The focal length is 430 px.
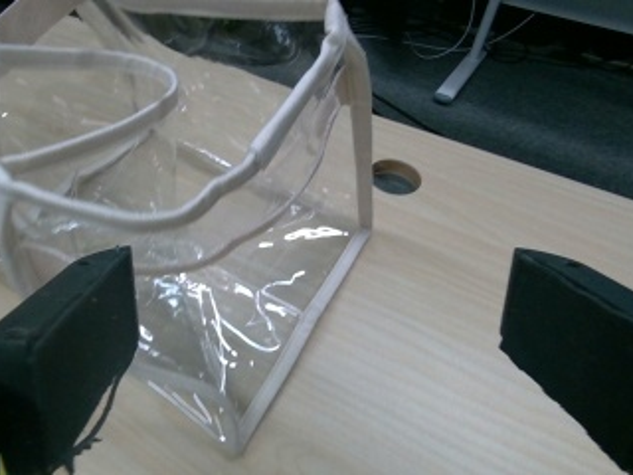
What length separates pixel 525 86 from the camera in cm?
179.8

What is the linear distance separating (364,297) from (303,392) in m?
0.09

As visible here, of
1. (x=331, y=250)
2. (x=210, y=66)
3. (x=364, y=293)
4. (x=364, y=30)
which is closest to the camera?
(x=364, y=293)

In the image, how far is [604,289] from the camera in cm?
7.7

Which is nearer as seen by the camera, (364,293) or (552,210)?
(364,293)

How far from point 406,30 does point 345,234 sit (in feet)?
6.31

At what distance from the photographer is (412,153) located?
1.436 ft

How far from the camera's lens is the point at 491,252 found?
36.1 centimetres

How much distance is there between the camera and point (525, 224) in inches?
15.20

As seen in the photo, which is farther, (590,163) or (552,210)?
(590,163)

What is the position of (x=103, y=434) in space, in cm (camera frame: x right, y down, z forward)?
(-12.5, 11.6, 24.1)

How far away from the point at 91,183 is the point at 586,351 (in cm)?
38.7

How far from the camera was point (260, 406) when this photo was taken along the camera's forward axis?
260mm

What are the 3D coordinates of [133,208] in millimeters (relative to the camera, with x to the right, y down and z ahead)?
(-156, -24, 354)

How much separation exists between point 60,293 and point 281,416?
0.711ft

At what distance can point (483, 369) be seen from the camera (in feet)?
0.96

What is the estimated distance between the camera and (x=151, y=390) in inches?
10.24
